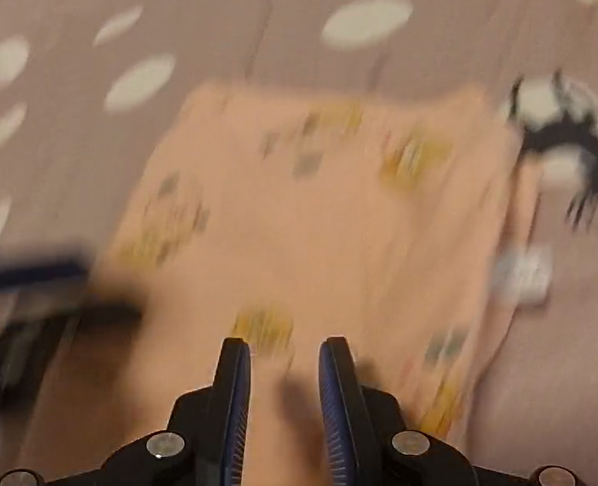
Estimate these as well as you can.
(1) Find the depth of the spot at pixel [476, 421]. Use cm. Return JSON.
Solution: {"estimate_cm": 15.1}
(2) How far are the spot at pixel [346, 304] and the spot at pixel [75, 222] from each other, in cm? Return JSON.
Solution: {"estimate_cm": 20.3}
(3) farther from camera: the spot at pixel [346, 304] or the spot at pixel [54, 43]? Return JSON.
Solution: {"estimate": "spot at pixel [54, 43]"}
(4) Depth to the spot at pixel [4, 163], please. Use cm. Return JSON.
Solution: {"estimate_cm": 40.5}
